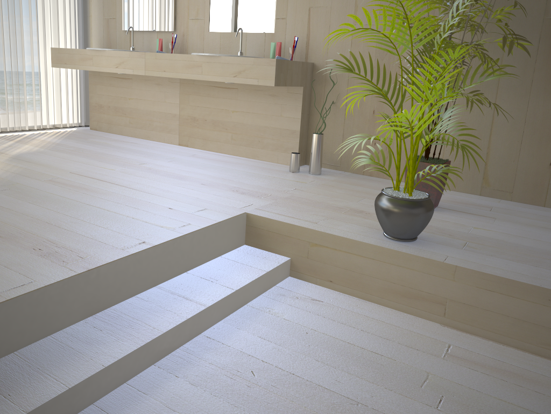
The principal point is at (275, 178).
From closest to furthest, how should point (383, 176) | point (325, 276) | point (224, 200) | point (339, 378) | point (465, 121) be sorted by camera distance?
point (339, 378) < point (325, 276) < point (224, 200) < point (465, 121) < point (383, 176)

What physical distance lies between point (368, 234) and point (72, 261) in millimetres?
1246

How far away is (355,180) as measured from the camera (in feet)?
10.8

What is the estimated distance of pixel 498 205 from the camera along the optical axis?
112 inches

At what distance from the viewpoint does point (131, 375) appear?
4.87ft

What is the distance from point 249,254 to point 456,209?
122 centimetres

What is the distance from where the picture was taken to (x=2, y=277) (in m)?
1.52

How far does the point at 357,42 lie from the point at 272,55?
2.17 feet

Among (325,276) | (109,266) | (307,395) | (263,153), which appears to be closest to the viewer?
(307,395)

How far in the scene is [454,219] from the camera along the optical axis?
2.50 m

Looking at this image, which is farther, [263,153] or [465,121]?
[263,153]

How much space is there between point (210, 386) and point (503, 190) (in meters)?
2.30

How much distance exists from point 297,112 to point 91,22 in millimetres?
2581

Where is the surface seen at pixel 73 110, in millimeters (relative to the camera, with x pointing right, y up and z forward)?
(-2006, 671, 4741)

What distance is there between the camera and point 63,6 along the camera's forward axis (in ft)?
14.5

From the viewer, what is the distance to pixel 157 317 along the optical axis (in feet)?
5.49

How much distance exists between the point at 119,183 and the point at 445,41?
191cm

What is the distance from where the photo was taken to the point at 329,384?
1.53 meters

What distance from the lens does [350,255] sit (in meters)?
2.12

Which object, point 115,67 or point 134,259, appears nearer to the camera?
point 134,259

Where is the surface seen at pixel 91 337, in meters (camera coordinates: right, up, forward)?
(-0.59, -0.51, 1.53)

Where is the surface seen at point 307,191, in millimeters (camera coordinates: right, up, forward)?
(195, -77, 2896)

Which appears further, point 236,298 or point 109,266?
point 236,298
